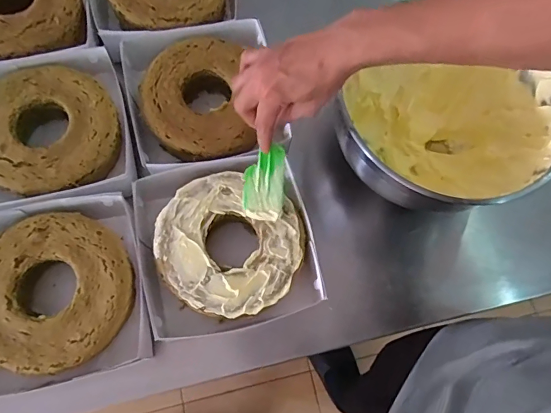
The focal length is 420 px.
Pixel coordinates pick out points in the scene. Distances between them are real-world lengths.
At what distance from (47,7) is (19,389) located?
20.51 inches

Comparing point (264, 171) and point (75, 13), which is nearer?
point (264, 171)

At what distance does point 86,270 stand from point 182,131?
0.214m

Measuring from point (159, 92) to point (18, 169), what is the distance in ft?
0.677

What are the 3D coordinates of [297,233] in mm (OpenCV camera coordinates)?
(28, 34, 531)

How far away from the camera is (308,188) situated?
69.6 cm

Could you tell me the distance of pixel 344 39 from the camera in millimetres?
398

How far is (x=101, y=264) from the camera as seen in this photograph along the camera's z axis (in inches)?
19.79

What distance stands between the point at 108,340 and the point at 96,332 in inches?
0.68

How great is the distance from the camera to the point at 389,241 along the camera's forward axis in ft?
2.263

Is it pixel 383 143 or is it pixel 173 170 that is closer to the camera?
pixel 173 170

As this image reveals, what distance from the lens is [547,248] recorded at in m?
0.644

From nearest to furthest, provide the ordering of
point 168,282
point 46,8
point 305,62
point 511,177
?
1. point 305,62
2. point 168,282
3. point 511,177
4. point 46,8

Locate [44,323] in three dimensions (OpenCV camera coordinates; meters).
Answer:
(-0.263, 0.134, 0.479)

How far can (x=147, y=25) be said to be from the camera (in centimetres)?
61.8

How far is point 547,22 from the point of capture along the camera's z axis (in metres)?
0.328

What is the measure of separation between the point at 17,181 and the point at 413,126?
22.22 inches

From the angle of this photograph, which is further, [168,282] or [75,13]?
[75,13]

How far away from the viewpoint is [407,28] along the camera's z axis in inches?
14.71

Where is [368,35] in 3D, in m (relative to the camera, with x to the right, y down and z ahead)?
(0.085, -0.158, 0.387)

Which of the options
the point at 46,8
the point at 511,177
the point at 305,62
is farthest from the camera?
the point at 46,8

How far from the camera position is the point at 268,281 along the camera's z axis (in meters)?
0.509

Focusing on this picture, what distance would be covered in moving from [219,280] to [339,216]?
27.5cm
